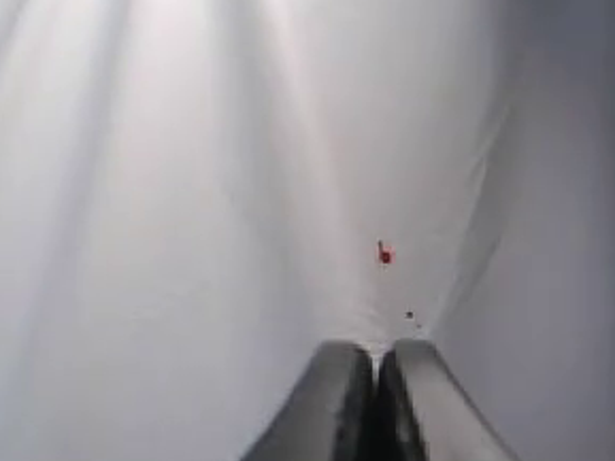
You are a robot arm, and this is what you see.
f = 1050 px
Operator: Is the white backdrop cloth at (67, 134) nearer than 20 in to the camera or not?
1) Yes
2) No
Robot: 2
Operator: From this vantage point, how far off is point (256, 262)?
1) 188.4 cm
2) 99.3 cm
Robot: 2
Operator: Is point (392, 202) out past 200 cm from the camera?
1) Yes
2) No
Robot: 2
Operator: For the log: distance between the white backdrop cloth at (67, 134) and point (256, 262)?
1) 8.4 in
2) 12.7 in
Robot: 1
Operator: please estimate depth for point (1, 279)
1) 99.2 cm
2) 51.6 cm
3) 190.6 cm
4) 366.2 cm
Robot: 1
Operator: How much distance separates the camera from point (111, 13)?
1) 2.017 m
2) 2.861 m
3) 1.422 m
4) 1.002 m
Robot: 4
